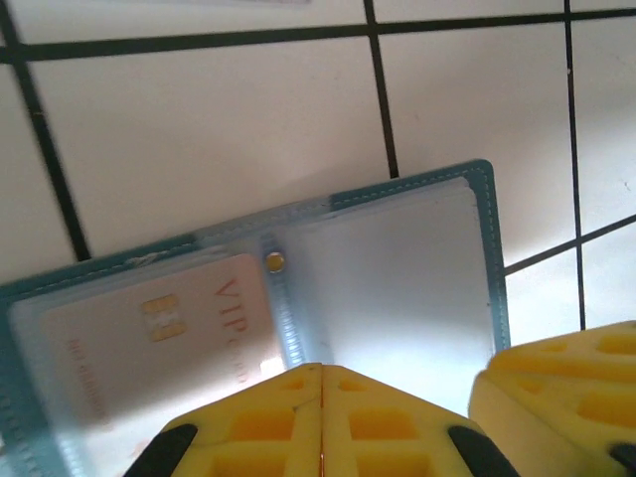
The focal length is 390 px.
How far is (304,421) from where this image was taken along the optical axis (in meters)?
0.065

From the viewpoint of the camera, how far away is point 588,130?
0.181 m

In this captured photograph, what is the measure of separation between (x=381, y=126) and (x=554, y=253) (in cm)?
11.0

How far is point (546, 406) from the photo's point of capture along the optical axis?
0.231 ft

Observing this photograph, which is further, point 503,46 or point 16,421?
point 503,46

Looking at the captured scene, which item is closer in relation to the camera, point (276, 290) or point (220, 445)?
point (220, 445)

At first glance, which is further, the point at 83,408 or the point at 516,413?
the point at 83,408

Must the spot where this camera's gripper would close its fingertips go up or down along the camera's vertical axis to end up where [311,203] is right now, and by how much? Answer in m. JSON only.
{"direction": "up", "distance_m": 0.046}

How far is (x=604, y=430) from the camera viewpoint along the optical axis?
62 mm

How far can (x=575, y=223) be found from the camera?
0.185 meters

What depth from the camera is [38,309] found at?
95mm

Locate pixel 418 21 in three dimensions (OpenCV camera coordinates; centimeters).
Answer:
(3.6, -7.6, 13.6)

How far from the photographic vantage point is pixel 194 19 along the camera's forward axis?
106mm

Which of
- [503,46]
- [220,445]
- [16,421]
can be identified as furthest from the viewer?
[503,46]

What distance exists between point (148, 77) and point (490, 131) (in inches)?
4.93

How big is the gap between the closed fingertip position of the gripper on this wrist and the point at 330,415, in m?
0.028

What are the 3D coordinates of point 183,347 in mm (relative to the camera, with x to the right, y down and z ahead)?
(-36, 29, 107)

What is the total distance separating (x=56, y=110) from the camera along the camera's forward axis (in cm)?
9.5

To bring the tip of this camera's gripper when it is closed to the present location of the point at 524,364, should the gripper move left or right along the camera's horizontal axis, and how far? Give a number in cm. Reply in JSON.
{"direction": "right", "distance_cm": 4.6}

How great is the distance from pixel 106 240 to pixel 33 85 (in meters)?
0.040

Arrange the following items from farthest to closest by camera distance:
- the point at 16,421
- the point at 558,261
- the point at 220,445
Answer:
the point at 558,261, the point at 16,421, the point at 220,445

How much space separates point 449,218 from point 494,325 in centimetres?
5.4

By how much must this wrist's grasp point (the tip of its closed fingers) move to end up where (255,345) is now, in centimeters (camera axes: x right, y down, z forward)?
(-1.9, -0.3, 2.2)

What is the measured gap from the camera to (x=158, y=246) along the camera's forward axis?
108 millimetres

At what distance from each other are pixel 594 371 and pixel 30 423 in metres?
0.130

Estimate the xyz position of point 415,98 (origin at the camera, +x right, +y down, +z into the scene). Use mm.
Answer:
(35, -50, 139)

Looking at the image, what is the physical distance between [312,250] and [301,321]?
2.3 cm
